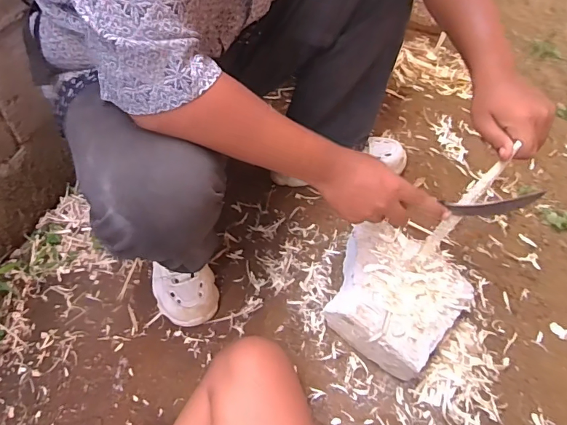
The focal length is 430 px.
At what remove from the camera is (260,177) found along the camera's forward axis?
100.0 centimetres

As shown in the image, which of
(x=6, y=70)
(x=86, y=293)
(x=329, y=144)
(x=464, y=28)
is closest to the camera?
(x=329, y=144)

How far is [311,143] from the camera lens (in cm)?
51.6

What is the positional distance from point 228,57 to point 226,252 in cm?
39.3

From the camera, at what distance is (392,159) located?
0.90 meters

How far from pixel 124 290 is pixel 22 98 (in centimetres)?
40.8

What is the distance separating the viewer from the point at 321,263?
0.81m

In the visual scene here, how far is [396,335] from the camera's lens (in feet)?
2.08

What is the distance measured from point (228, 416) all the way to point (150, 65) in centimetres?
42.1

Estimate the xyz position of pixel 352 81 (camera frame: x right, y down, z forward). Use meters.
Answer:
(0.119, -0.227, 0.756)

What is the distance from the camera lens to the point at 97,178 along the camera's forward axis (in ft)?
1.44

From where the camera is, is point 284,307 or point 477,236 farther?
point 477,236

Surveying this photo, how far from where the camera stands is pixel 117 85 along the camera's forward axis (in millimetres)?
418

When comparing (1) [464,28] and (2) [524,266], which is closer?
(1) [464,28]

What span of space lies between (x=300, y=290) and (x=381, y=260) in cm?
16.0

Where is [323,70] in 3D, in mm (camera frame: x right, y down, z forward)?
(66, -237, 724)

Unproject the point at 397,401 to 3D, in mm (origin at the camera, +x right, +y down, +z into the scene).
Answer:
(168, 280, 651)

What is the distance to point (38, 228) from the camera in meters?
0.88

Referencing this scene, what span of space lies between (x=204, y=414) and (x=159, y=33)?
0.46 metres

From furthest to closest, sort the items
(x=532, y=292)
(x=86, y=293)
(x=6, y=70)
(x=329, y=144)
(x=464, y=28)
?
(x=532, y=292)
(x=86, y=293)
(x=6, y=70)
(x=464, y=28)
(x=329, y=144)

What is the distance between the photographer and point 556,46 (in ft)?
5.32

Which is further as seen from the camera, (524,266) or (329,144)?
(524,266)

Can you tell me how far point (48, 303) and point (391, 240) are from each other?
0.66 meters
